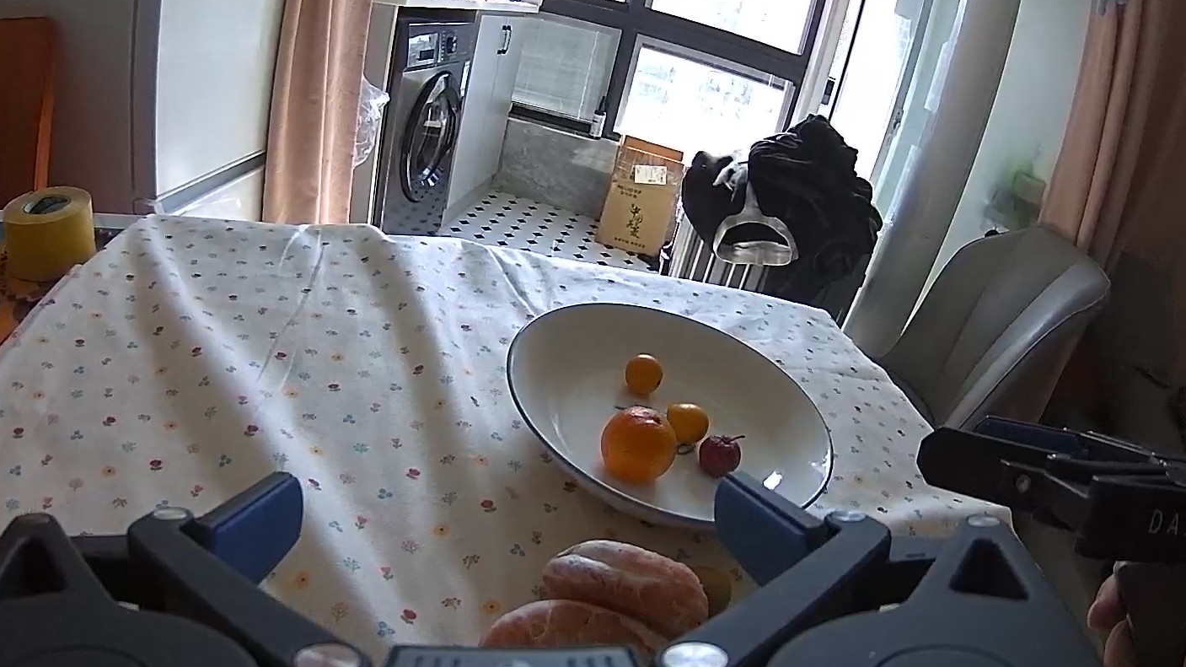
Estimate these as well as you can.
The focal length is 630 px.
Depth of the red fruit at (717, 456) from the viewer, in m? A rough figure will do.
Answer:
0.35 m, roughly.
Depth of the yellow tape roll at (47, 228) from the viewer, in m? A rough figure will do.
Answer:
0.37 m, roughly.
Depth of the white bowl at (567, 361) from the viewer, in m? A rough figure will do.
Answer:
0.40 m, roughly.
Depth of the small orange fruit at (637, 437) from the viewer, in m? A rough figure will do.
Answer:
0.32 m, roughly.
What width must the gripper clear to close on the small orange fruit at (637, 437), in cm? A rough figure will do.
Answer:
About 4 cm, judging by the image.
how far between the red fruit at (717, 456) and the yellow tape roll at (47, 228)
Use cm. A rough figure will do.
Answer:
Roughly 49 cm in a straight line.
